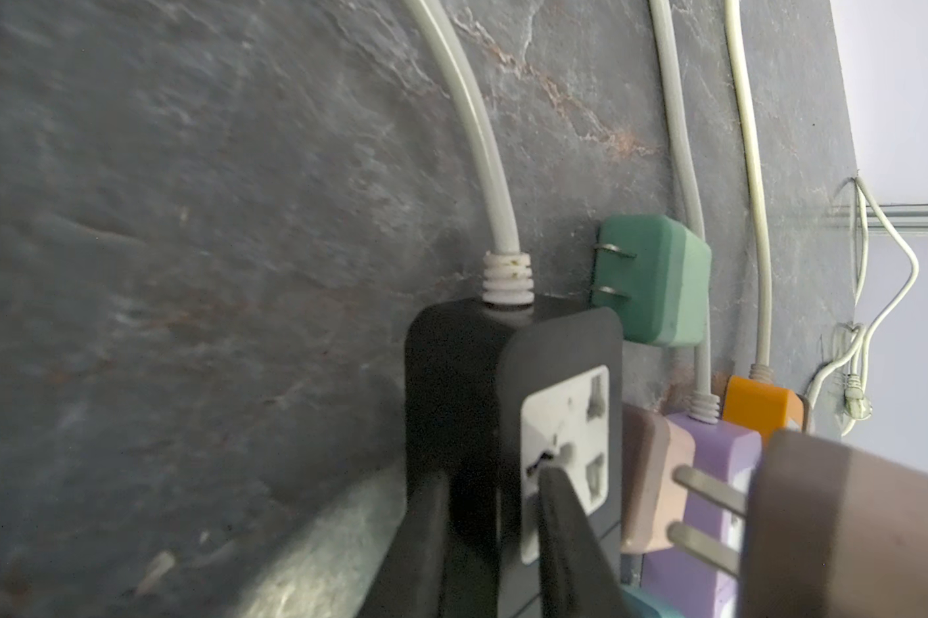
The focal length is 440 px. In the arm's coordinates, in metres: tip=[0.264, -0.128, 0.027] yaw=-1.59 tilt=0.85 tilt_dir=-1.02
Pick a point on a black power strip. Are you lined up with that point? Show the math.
Black power strip: at (459, 363)
Going straight down, the gripper lands at: (478, 502)
Gap right in the picture: about -0.003 m
Gap up in the picture: about 0.028 m
Picture right, in the arm's axes = (cos(yaw), sin(yaw)) = (cos(-1.59), sin(-1.59)) = (-0.019, -1.000)
Picture up, in the arm's axes = (-sin(yaw), cos(yaw)) = (1.000, -0.019)
Move = gap right * picture right + gap up * picture up = -0.003 * (-0.019, -1.000) + 0.028 * (1.000, -0.019) = (0.028, 0.002) m
Goal = tip + move = (0.264, -0.128) + (0.028, 0.002) = (0.292, -0.126) m
Distance to move = sqrt(0.028^2 + 0.002^2) = 0.028 m
Lined up (within 0.02 m)? 0.028 >= 0.02, so no
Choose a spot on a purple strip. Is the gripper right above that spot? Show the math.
Purple strip: at (725, 458)
Going straight down, the gripper lands at: (478, 502)
Gap right in the picture: about 0.134 m
Gap up in the picture: about -0.036 m, after correcting for the viewing angle (in raw pixels, the point is above the landing spot)
Picture right, in the arm's axes = (cos(yaw), sin(yaw)) = (cos(-1.59), sin(-1.59)) = (-0.019, -1.000)
Picture up, in the arm's axes = (-sin(yaw), cos(yaw)) = (1.000, -0.019)
Move = gap right * picture right + gap up * picture up = 0.134 * (-0.019, -1.000) + (-0.036) * (1.000, -0.019) = (-0.039, -0.133) m
Goal = tip + move = (0.264, -0.128) + (-0.039, -0.133) = (0.225, -0.261) m
Distance to move = sqrt((-0.039)^2 + (-0.133)^2) = 0.139 m
Lined up (within 0.02 m)? 0.139 >= 0.02, so no
